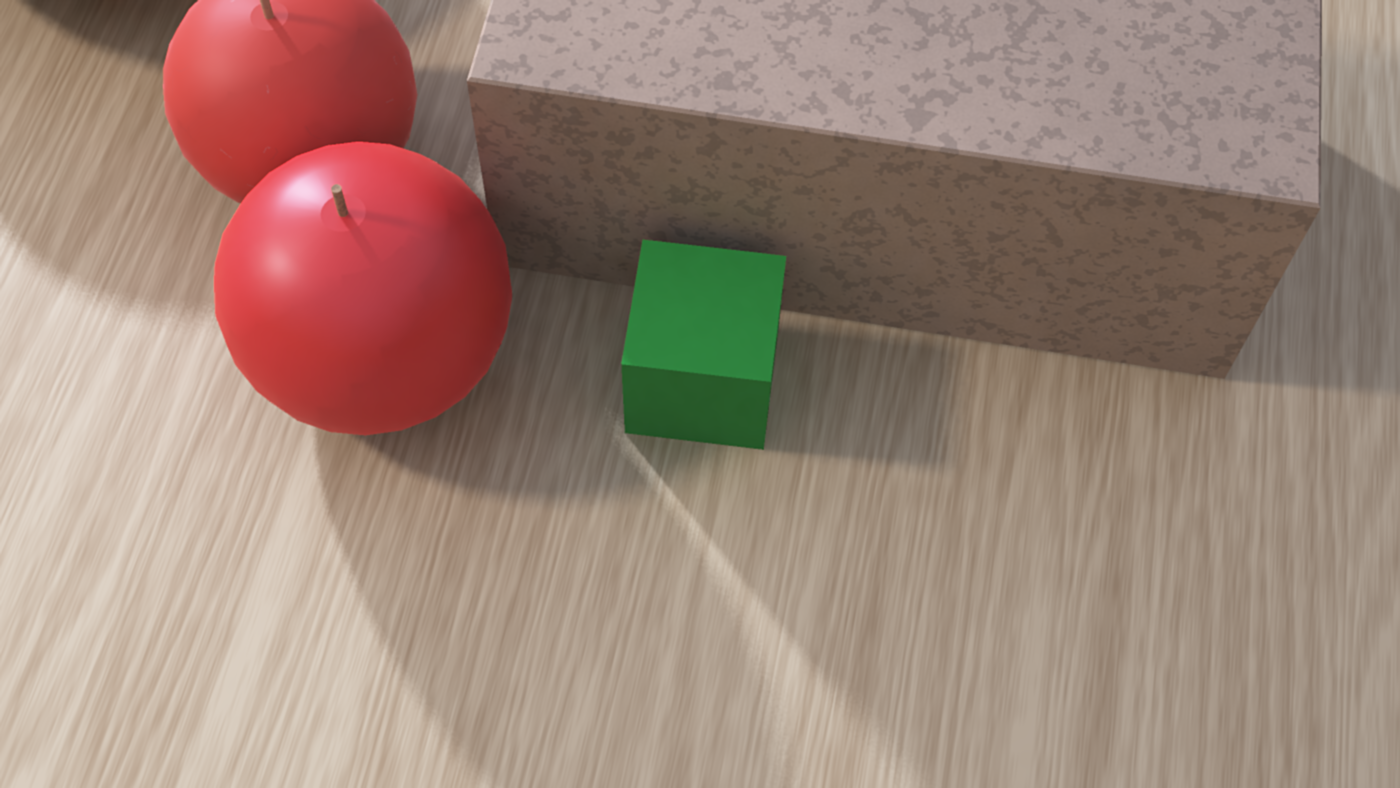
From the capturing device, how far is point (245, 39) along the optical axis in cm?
46.3

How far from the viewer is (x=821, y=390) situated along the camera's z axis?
1.596 feet

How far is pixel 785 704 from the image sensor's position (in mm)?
444

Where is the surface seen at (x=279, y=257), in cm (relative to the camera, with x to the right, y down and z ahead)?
(-10.1, -3.3, 42.6)

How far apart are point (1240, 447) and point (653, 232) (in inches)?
6.64

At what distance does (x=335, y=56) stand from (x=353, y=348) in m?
0.088

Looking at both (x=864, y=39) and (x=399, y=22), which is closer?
(x=864, y=39)

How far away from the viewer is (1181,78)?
17.08 inches

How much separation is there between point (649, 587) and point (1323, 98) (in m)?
0.258

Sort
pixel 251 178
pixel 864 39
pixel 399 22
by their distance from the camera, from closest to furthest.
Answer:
pixel 864 39 → pixel 251 178 → pixel 399 22

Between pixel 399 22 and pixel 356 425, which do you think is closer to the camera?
pixel 356 425

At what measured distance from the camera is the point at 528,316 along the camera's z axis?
0.497 m

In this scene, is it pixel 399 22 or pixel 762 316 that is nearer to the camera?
pixel 762 316

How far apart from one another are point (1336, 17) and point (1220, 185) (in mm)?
168

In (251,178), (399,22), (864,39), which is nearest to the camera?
(864,39)

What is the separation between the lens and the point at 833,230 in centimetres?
46.0

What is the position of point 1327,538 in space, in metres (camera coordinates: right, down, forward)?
(0.165, 0.038, 0.468)

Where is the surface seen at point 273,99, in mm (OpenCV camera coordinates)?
(-111, -76, 461)

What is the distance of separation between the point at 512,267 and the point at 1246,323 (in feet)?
0.658

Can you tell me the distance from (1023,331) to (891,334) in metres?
0.036

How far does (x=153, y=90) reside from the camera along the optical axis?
1.747ft

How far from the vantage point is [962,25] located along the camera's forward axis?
17.36 inches

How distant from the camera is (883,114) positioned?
427 mm
